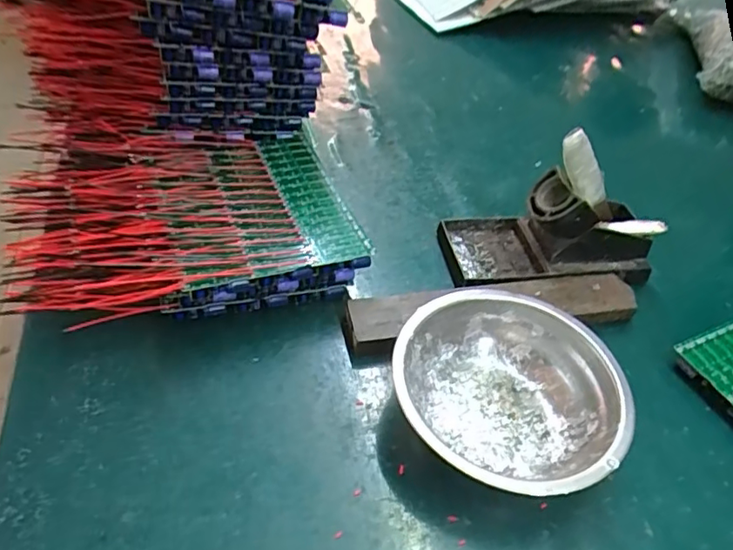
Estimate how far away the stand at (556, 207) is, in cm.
41.0
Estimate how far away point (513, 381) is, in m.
0.300
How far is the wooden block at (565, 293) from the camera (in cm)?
37.8
